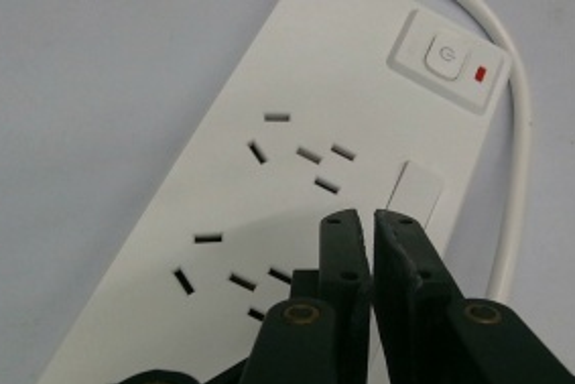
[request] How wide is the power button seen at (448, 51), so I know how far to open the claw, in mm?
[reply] 14 millimeters
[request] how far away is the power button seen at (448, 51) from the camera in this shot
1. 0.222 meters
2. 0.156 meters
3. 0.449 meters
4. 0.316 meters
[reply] 2
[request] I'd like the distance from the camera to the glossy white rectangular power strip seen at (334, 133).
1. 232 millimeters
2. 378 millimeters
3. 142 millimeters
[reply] 3
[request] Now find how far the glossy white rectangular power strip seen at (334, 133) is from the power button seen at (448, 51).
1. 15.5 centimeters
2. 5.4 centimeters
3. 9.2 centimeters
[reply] 2
